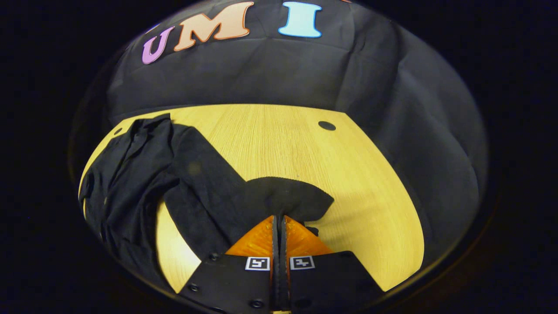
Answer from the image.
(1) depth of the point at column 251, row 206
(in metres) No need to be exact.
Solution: ~0.18 m
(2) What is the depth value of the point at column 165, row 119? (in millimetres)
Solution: ~275 mm
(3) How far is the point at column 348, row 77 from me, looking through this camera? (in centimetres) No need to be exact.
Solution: ~45 cm
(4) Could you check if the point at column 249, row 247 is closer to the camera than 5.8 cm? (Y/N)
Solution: N
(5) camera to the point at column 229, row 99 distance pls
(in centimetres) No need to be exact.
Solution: ~52 cm
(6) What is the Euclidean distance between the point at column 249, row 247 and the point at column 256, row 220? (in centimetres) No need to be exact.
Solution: ~8 cm
